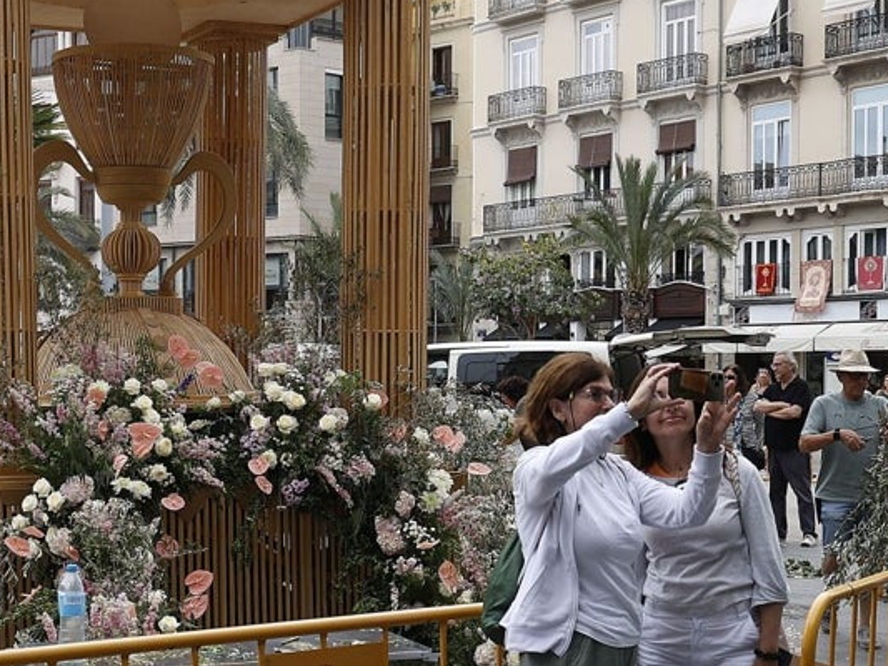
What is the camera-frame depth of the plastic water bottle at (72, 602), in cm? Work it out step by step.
Opposite edges: (71, 561), (73, 642)
Physical span parallel to the image plane ≈ 33.1 cm
Span in pixels = sqrt((73 - 71)^2 + (642 - 561)^2) = 81 px
Focal length ≈ 1610 px
Depth = focal length * physical span / span in pixels = 1610 * 33.1 / 81 = 657.9 cm
